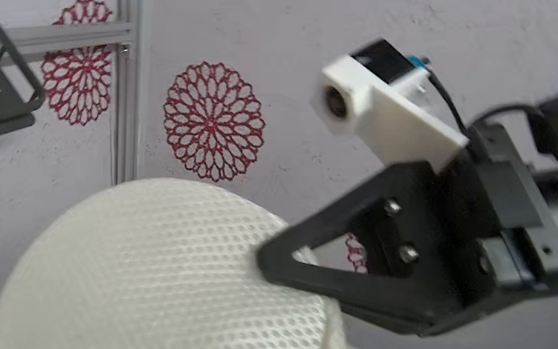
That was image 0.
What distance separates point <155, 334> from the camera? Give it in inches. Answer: I'd say 7.2 inches.
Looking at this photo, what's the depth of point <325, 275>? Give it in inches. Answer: It's 8.0 inches away.
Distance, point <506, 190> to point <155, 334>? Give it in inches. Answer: About 6.2 inches apart.
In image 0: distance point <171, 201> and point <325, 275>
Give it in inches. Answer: Roughly 3.2 inches in a straight line.
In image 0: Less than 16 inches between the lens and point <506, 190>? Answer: yes
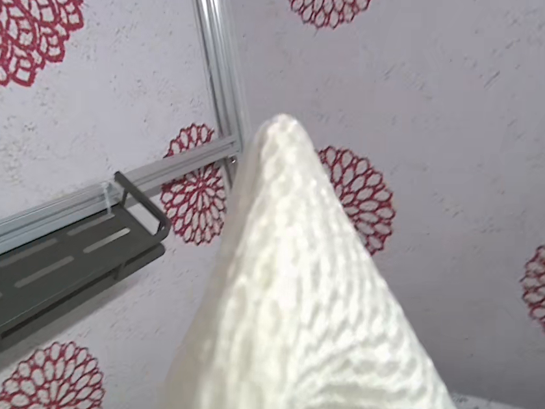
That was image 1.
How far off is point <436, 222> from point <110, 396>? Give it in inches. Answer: Close to 21.8 inches.
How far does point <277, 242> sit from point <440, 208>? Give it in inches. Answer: Roughly 26.3 inches.
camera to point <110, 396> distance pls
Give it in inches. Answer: 24.1 inches, roughly.
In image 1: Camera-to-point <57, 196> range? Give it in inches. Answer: Roughly 21.2 inches.
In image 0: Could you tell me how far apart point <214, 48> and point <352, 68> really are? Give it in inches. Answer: Just about 21.4 inches.
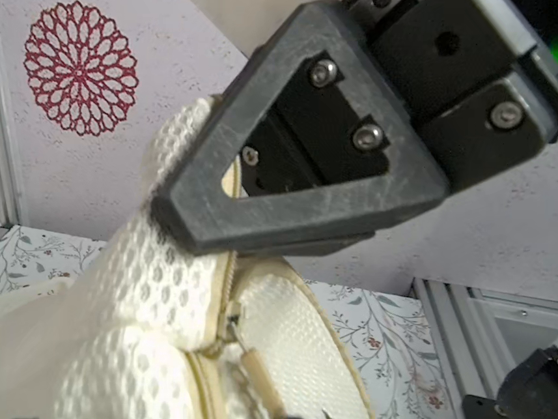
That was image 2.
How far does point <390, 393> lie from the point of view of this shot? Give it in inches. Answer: The camera is 22.9 inches from point <390, 393>.
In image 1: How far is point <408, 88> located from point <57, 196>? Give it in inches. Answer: Looks like 20.2 inches.
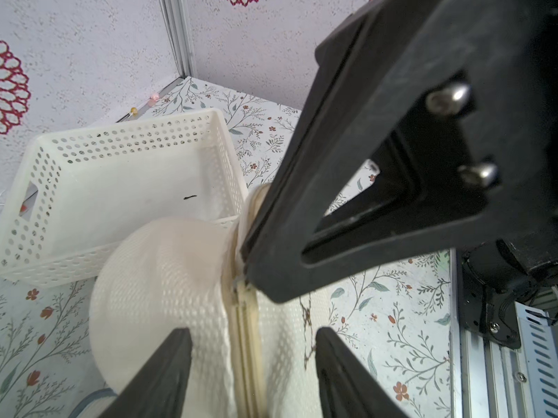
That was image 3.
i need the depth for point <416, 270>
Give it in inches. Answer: Close to 15.8 inches.
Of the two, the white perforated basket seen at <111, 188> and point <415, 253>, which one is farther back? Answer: The white perforated basket seen at <111, 188> lies farther out.
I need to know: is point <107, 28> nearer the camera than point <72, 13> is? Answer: no
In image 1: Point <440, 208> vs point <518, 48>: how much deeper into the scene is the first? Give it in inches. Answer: by 4.1 inches
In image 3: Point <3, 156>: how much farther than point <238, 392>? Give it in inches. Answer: I'd say 11.1 inches.
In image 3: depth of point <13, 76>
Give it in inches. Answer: Roughly 13.7 inches.
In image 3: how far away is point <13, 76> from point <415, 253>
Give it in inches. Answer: Roughly 23.6 inches.
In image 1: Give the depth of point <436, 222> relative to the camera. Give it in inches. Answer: I'd estimate 27.9 inches.
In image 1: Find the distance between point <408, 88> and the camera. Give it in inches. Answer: About 26.5 inches.
